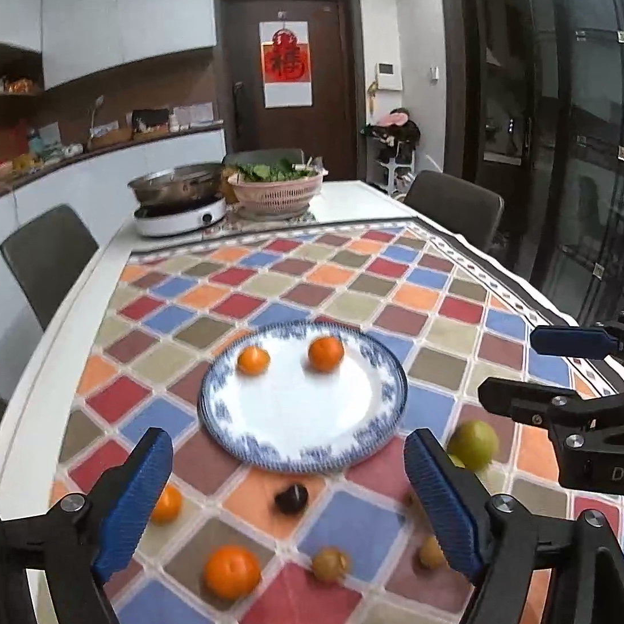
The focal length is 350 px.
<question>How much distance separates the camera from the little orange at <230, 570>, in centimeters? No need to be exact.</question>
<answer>The little orange at <230, 570> has a depth from the camera of 20 cm.</answer>
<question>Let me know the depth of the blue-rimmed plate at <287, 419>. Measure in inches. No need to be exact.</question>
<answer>The blue-rimmed plate at <287, 419> lies at roughly 13 in from the camera.</answer>
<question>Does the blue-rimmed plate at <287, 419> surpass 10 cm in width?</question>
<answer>Yes.</answer>
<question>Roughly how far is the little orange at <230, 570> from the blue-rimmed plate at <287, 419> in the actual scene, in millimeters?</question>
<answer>A straight line from the little orange at <230, 570> to the blue-rimmed plate at <287, 419> would be 168 mm long.</answer>
